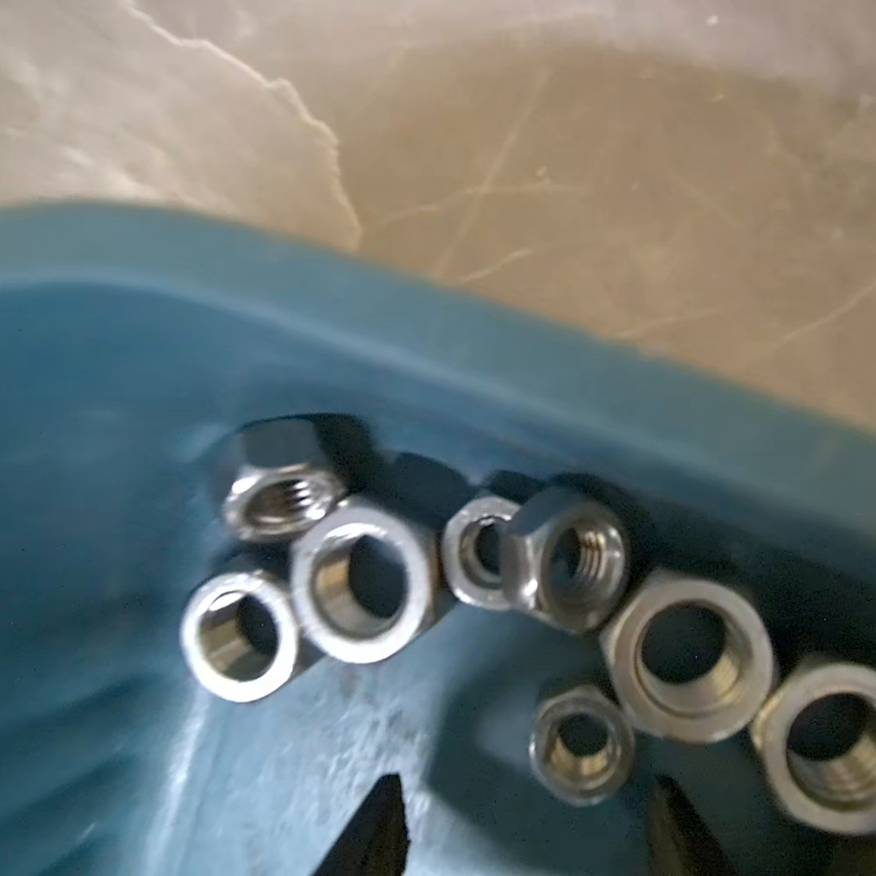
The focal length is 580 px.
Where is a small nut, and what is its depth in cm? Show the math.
Pixel: (586, 768)
Endpoints: (549, 696), (611, 795)
Span in pixels = √((611 - 549)² + (795 - 696)²) = 117 px
Real span ≈ 2.0 cm
Depth = focal length × real span / span in pixels = 580 × 2.0 / 117 = 9.9 cm
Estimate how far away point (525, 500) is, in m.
0.09
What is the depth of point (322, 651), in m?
0.11
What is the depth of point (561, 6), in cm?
10.4
